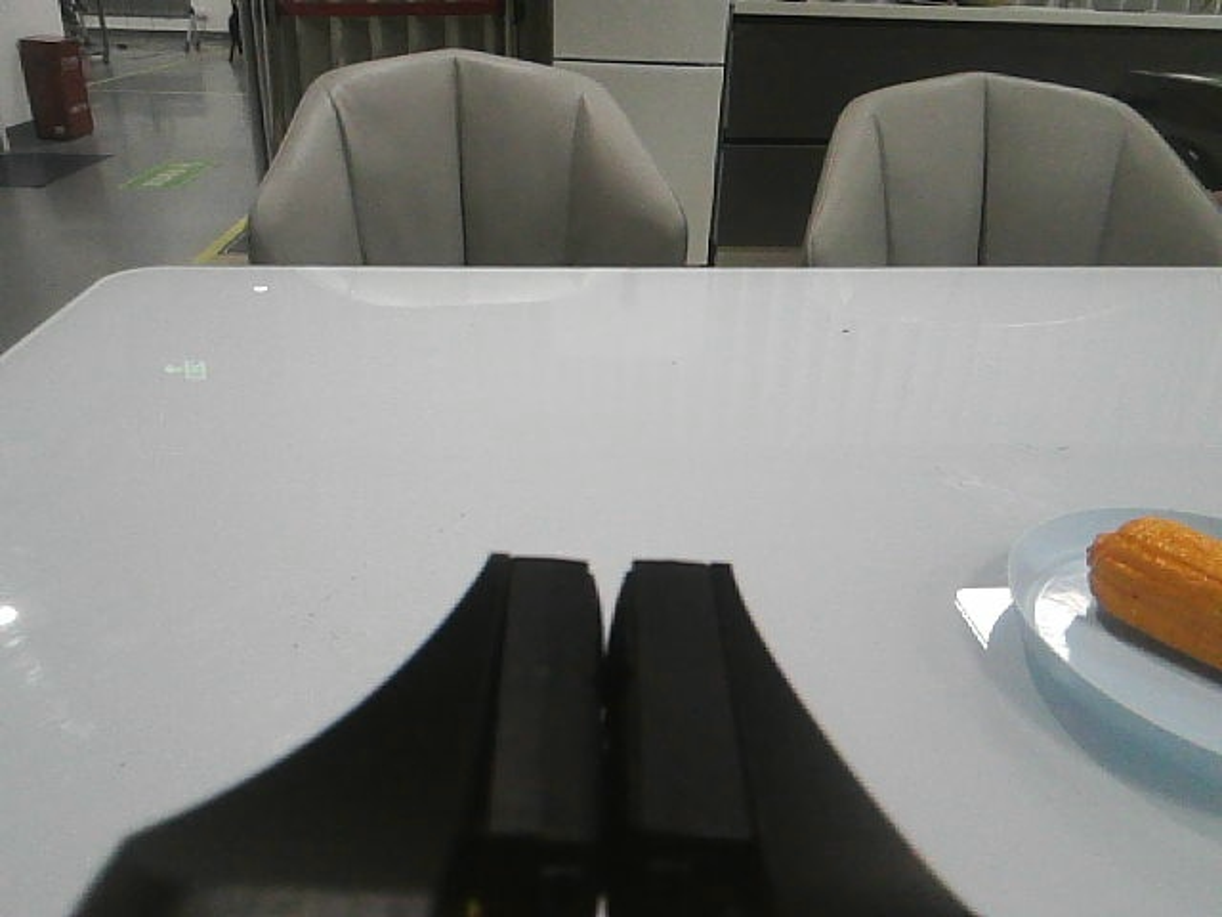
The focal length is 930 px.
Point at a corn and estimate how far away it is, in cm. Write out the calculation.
Location: (1156, 572)
Edge pixels: (1144, 634), (1188, 528)
Size in pixels = √((1188 − 1144)² + (634 − 528)²) = 115 px
Real size ≈ 4.9 cm
Depth = focal length × real size ÷ size in pixels = 930 × 4.9 ÷ 115 = 39.6 cm
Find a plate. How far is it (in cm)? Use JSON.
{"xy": [1156, 688], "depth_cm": 37.5}
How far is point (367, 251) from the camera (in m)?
1.12
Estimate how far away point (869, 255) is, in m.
1.07
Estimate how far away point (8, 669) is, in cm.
37.2
